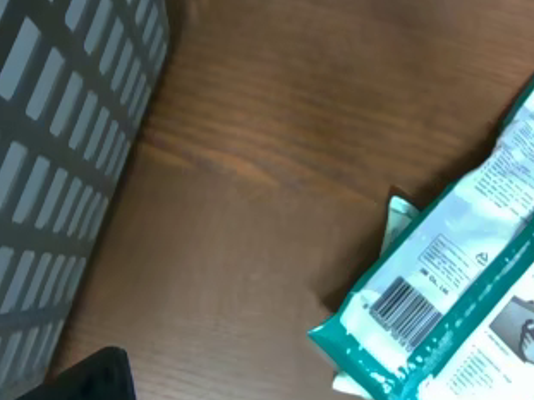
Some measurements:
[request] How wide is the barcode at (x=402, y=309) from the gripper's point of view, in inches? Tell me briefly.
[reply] Maybe 1.4 in.
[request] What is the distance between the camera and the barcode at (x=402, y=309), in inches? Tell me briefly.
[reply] Depth: 13.3 in.
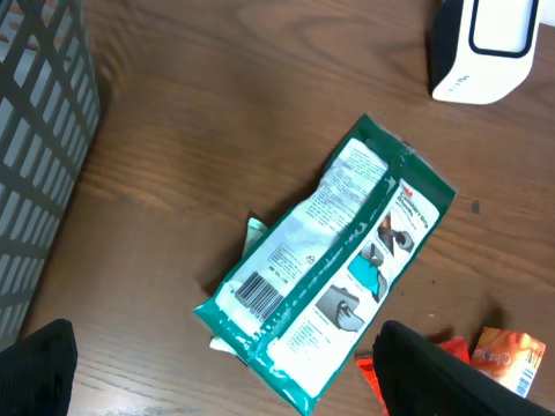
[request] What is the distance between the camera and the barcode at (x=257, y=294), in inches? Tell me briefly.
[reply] Depth: 13.3 in.
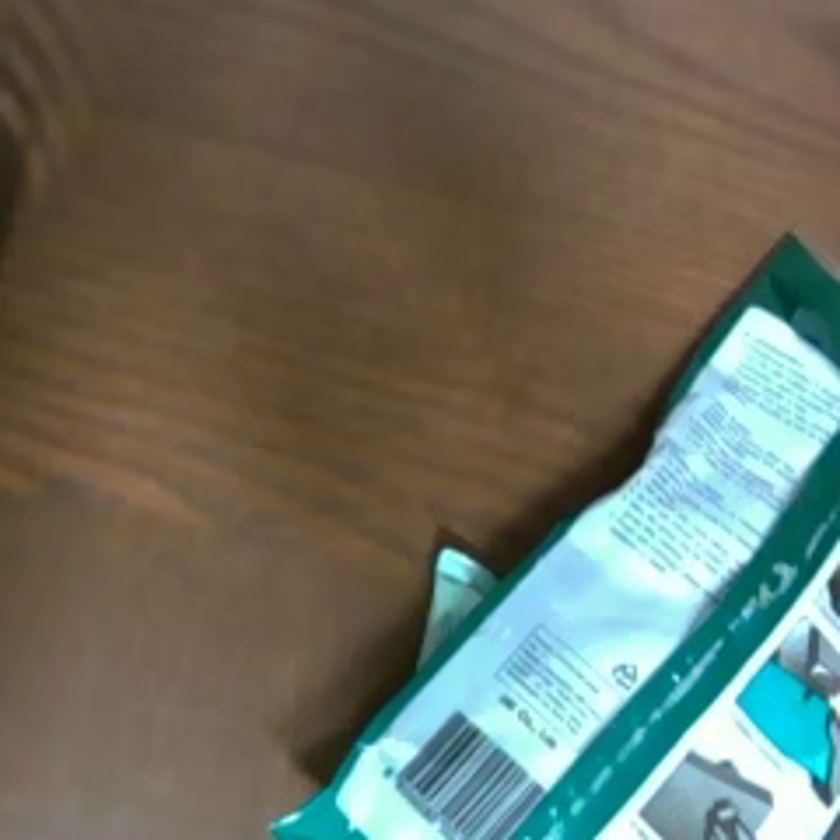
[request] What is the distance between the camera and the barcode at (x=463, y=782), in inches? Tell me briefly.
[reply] Depth: 13.3 in.
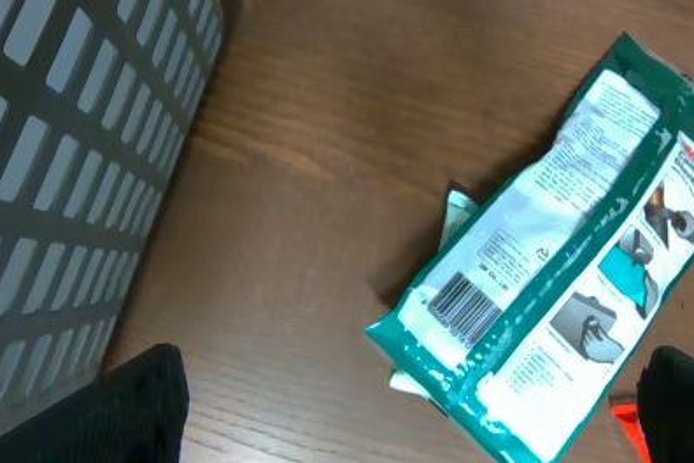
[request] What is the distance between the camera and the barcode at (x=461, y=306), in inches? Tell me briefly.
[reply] Depth: 13.3 in.
